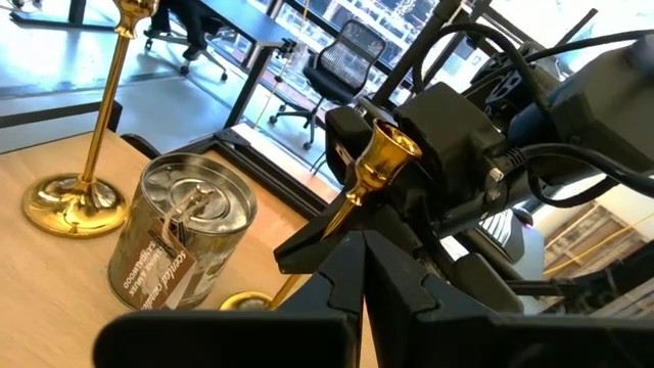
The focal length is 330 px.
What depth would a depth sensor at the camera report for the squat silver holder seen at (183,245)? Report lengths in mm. Maybe 188 mm.
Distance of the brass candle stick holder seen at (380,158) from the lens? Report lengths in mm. Maybe 176 mm.
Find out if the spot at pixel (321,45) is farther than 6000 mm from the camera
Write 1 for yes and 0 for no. 0
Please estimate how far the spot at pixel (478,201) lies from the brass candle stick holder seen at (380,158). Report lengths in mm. It comes to 73 mm.
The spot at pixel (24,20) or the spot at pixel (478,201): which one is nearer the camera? Pretty sure it's the spot at pixel (478,201).
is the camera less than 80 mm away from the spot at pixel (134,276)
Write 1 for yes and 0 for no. 0
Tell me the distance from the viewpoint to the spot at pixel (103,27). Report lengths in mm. Depth: 2648 mm.
